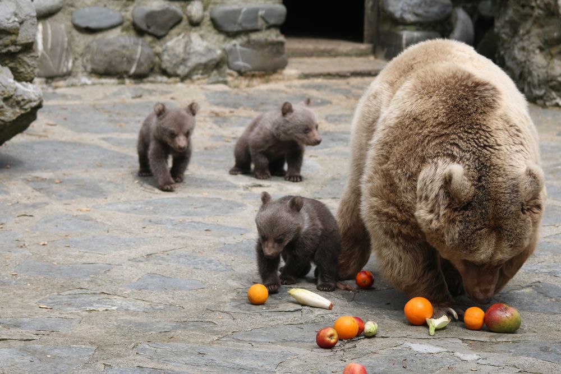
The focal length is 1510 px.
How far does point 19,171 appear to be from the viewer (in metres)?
14.5

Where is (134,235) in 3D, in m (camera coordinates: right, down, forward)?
(-1.11, 0.37, 11.48)

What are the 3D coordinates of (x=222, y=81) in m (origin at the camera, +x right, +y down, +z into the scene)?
(-0.86, -1.57, 22.42)

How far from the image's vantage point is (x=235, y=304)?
8.94 metres

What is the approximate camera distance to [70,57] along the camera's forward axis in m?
20.8

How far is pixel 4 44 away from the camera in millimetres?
13328

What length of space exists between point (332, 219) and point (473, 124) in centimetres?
217

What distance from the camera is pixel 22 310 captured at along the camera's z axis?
27.0 feet

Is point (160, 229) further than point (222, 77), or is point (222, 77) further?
point (222, 77)

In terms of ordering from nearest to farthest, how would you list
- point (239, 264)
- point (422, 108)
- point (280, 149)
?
point (422, 108) < point (239, 264) < point (280, 149)

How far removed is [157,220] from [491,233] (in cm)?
510

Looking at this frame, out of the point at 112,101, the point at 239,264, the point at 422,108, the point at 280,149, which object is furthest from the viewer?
the point at 112,101

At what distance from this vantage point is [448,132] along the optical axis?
8141mm

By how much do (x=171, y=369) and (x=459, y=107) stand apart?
8.24 ft

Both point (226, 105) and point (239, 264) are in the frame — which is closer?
point (239, 264)

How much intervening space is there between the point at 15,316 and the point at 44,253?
244 centimetres

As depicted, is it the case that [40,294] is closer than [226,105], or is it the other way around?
[40,294]

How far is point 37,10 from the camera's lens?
65.7 feet

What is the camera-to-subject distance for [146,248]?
35.8ft

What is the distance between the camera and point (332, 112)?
2042 cm

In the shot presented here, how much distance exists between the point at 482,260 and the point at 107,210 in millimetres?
5486

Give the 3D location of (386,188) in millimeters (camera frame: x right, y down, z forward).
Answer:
(596, 9, 8484)

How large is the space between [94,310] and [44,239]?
2.73 metres
